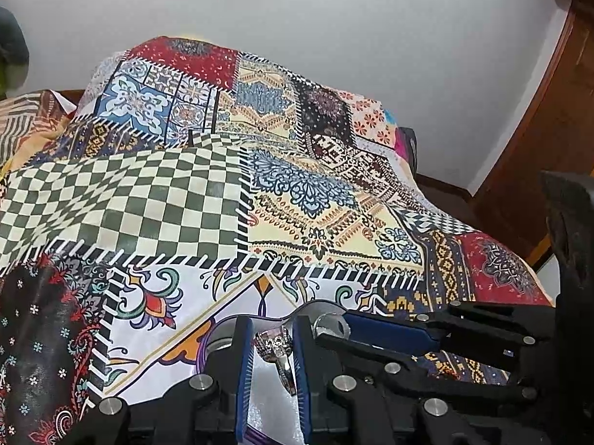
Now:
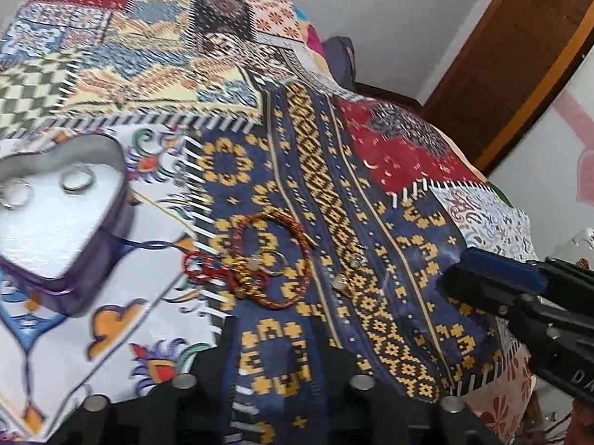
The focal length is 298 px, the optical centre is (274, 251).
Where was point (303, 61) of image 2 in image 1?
[397, 172]
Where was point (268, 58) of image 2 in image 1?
[369, 168]
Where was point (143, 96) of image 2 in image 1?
[337, 246]
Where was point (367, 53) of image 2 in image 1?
[426, 144]
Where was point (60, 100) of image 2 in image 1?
[240, 225]
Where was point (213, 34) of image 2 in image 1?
[320, 136]
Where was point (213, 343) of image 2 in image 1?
out of view
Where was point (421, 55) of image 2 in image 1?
[474, 145]
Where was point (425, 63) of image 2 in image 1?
[477, 154]
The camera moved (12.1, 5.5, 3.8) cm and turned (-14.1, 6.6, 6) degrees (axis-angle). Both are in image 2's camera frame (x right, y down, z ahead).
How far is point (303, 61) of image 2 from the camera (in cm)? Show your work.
In image 1: (397, 172)
Lens distortion: too large to triangulate
Estimated depth ≈ 55.0 cm
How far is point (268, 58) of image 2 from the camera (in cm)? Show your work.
In image 1: (369, 168)
Lens distortion: too large to triangulate
Estimated depth ≈ 50.7 cm
